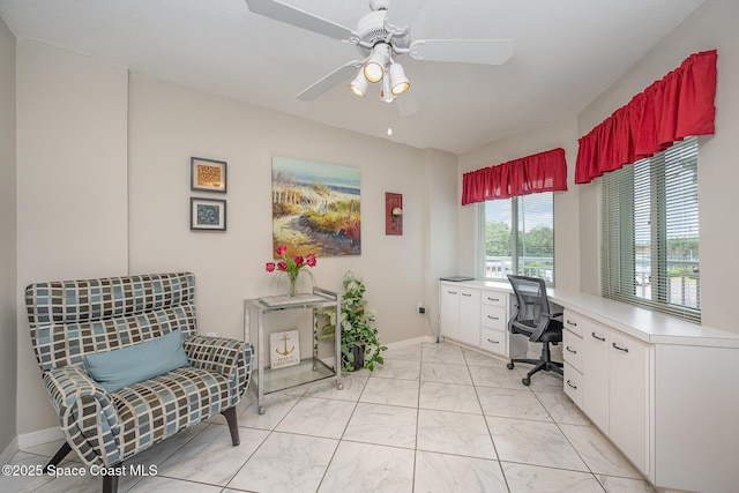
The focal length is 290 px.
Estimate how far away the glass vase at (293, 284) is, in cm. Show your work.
Endpoints: (294, 272), (294, 296)
Real span: about 21.8 cm
Span in pixels = 296 - 272 = 24 px
Depth = focal length * real span / span in pixels = 290 * 21.8 / 24 = 263.4 cm
